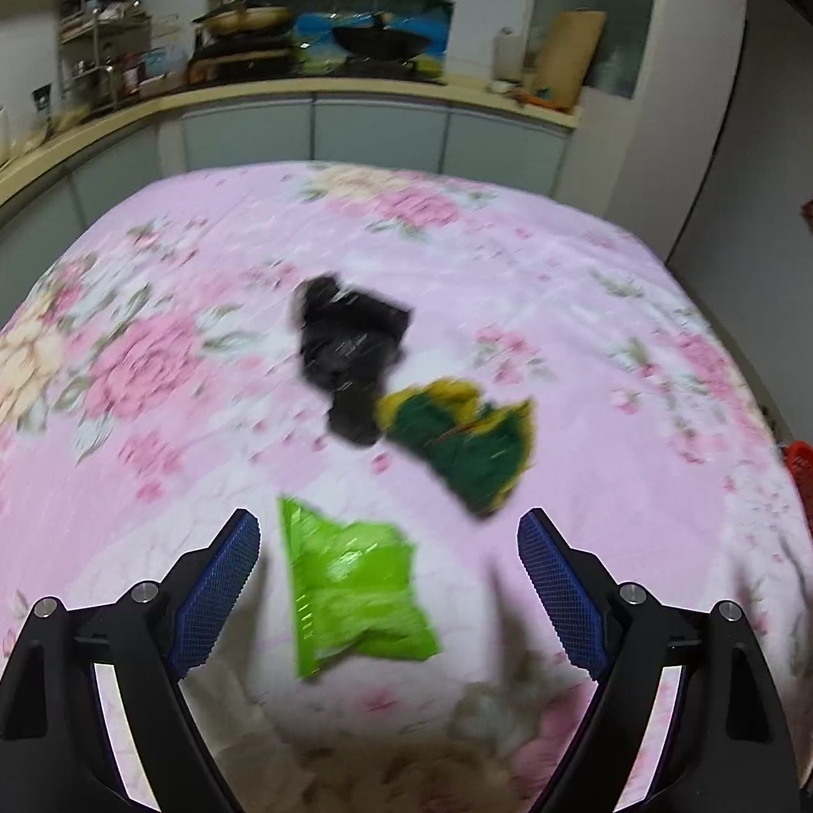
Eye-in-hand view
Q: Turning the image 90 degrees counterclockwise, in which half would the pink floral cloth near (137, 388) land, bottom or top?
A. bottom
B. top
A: A
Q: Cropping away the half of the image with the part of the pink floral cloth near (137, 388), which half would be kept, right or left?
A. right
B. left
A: A
